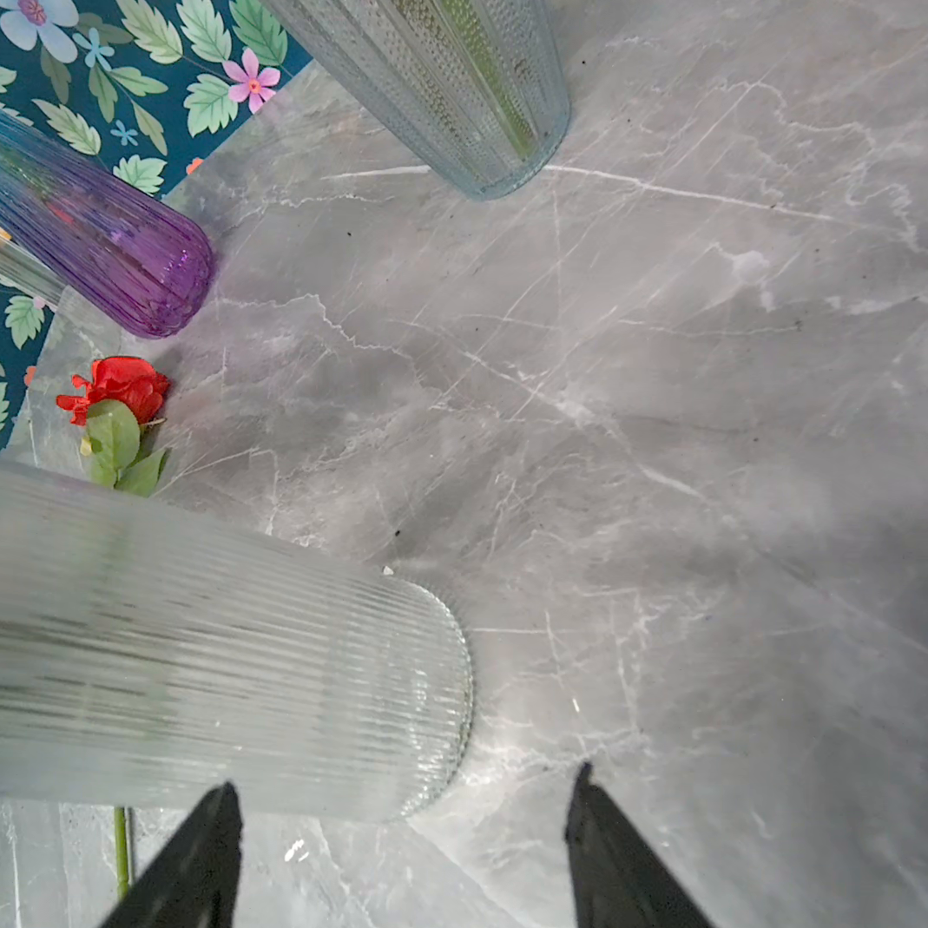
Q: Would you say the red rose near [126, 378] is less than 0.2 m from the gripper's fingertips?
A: no
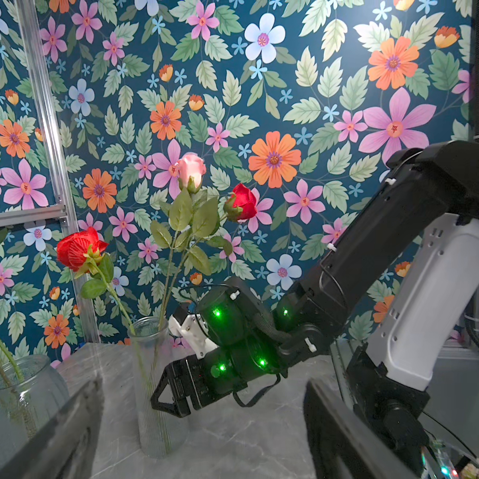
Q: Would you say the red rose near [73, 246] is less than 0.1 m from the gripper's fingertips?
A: no
